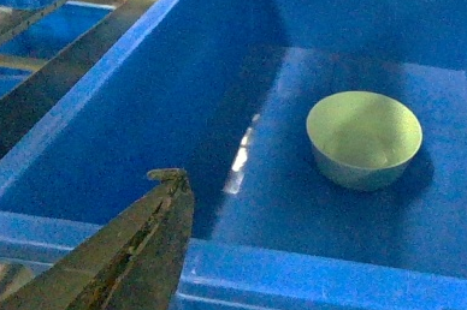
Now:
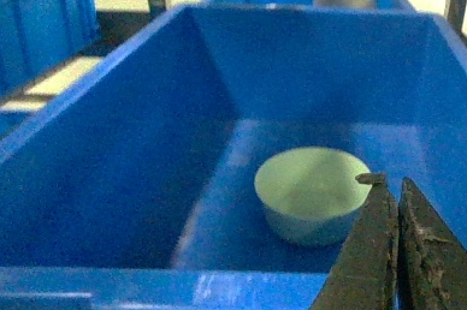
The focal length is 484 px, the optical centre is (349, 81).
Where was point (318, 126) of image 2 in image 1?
[367, 62]
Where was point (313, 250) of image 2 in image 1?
[357, 193]
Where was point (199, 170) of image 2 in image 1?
[250, 97]
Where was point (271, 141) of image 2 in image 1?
[320, 73]
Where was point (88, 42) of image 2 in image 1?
out of view
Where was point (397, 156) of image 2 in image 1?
[444, 103]
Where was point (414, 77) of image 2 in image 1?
out of view
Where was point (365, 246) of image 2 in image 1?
on the gripper
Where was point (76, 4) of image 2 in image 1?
out of view
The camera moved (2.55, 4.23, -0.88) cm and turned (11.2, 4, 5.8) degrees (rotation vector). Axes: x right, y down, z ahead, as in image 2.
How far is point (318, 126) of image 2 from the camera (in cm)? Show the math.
In image 1: (367, 62)
Lens distortion: small
Without the rotation = (367, 62) rotated by (-11.2, -4, -5.8) degrees = (336, 157)
Parallax in y = 157 - 126 = 31 px
Pixels from centre = 157 - 81 = 76 px
Depth = (focal length * move down - pixels from centre * move ahead) / parallax = (484 * 4.23 - 76 * (-0.88)) / 31 = (2047.32 - (-66.88)) / 31 = 2114.2 / 31 = 68.2 cm
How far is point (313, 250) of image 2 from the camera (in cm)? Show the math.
In image 1: (357, 193)
Lens distortion: small
Without the rotation = (357, 193) rotated by (-11.2, -4, -5.8) degrees = (340, 299)
Parallax in y = 299 - 250 = 49 px
Pixels from centre = 299 - 81 = 218 px
Depth = (focal length * move down - pixels from centre * move ahead) / parallax = (484 * 4.23 - 218 * (-0.88)) / 49 = (2047.32 - (-191.84)) / 49 = 2239.16 / 49 = 45.7 cm
